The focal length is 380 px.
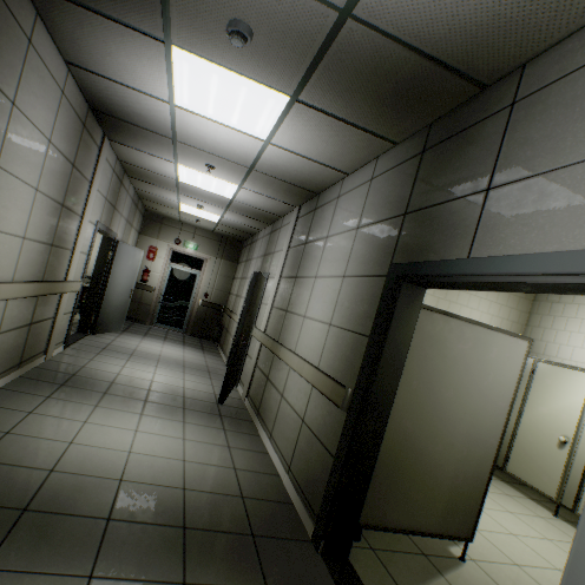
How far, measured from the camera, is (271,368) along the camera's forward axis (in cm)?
514

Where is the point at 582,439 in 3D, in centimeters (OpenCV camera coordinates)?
(369, 189, 485)

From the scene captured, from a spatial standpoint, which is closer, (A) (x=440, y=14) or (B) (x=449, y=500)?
(A) (x=440, y=14)

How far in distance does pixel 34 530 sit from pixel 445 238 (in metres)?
3.02

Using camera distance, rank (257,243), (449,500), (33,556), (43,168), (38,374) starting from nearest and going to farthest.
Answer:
(33,556)
(449,500)
(43,168)
(38,374)
(257,243)

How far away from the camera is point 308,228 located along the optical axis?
17.7 feet

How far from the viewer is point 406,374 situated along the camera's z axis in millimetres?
2901

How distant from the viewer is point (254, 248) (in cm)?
956

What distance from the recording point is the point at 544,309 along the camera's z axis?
7.26 m

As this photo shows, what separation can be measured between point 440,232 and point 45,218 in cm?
396

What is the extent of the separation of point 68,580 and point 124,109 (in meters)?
4.33

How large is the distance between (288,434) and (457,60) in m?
3.40

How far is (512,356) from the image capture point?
317 cm

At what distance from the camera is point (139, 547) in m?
2.19

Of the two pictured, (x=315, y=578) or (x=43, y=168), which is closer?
(x=315, y=578)

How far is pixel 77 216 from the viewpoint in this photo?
5065mm

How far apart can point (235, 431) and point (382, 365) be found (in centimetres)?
266

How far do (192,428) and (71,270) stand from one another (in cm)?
294

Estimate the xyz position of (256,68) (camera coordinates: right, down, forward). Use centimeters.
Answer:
(-27, -163, 288)

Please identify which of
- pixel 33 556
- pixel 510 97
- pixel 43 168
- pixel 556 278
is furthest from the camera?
pixel 43 168

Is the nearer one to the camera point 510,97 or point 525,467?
point 510,97

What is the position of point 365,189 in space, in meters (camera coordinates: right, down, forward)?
(0.71, -1.01, 3.85)

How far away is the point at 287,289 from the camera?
5536 millimetres
